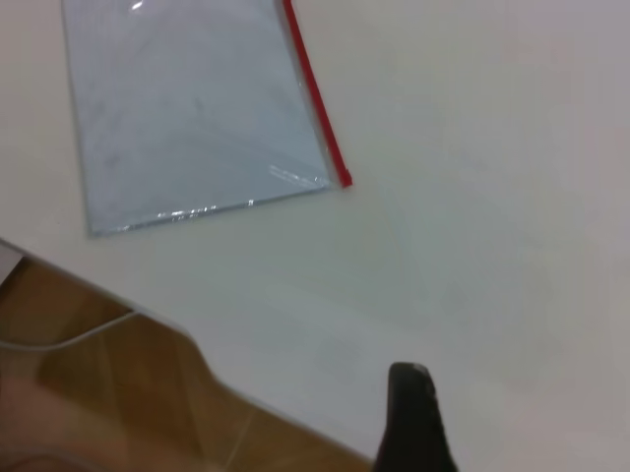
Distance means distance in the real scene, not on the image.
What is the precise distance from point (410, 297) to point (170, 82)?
32.0cm

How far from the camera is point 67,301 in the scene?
1.37 meters

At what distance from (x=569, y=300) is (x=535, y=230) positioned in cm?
7.0

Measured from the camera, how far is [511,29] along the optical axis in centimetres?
66.0

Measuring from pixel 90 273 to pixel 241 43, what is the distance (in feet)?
0.95

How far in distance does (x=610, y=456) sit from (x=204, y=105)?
18.37 inches

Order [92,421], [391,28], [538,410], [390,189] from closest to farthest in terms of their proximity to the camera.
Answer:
[538,410], [390,189], [391,28], [92,421]

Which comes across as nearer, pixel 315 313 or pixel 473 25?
pixel 315 313

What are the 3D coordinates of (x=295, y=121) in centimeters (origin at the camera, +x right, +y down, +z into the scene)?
(-1.4, -11.8, 58.9)

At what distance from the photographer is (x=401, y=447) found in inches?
3.65

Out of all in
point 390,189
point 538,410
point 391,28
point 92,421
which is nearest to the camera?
point 538,410

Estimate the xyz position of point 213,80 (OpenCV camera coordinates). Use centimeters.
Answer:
(-9.7, -16.3, 60.7)

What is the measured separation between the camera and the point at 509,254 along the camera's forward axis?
537mm

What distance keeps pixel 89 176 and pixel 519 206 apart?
0.40 m

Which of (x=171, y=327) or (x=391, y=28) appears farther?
(x=391, y=28)

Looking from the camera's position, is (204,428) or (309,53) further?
(204,428)

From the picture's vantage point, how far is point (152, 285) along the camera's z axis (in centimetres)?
50.4

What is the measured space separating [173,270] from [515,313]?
11.51 inches

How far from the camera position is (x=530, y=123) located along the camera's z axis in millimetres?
604

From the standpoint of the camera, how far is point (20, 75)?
59.7 cm

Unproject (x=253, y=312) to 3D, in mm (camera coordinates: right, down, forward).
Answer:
(-47, 59, 497)

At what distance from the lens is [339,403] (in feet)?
1.53

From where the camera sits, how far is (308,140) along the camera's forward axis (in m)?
0.58
